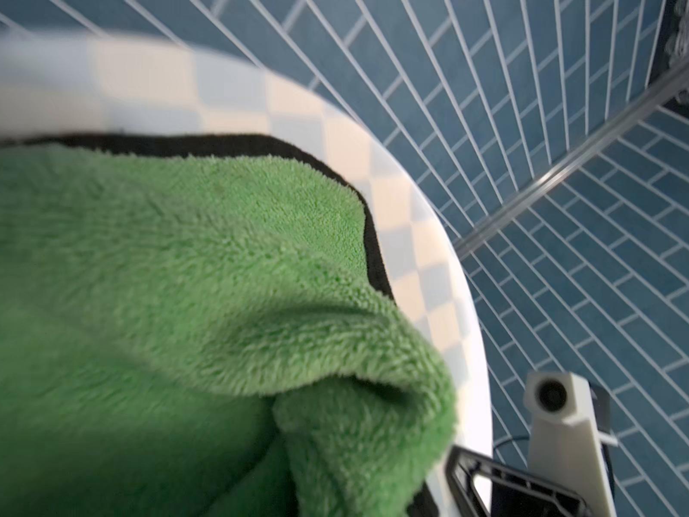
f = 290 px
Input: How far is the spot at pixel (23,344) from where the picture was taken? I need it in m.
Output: Approx. 0.052 metres.
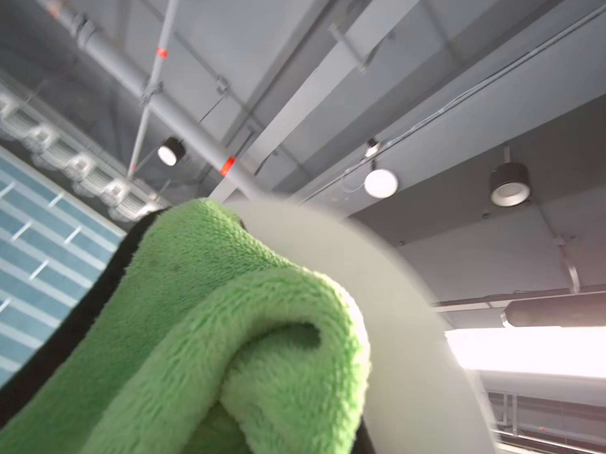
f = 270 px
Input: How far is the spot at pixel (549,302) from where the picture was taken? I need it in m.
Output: Approx. 0.398 metres.
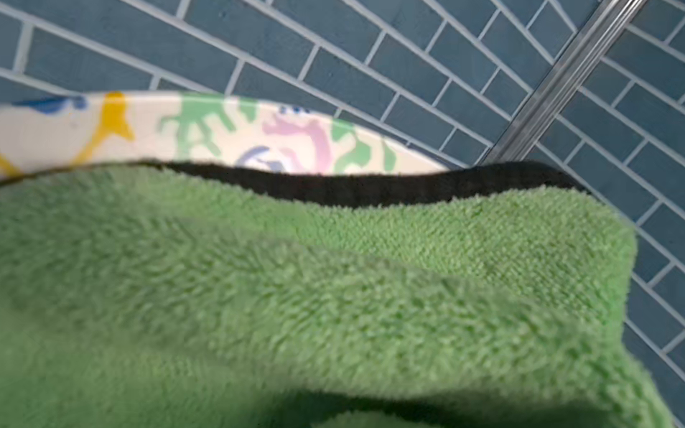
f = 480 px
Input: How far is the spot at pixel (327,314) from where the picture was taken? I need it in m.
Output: Approx. 0.061 metres.
